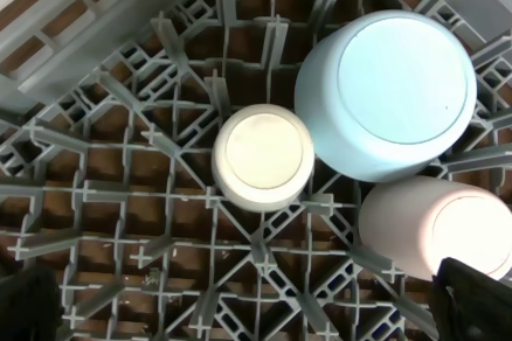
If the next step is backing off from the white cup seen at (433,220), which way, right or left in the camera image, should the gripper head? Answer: Left
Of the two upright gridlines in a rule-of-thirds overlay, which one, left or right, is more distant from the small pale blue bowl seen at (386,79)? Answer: Left
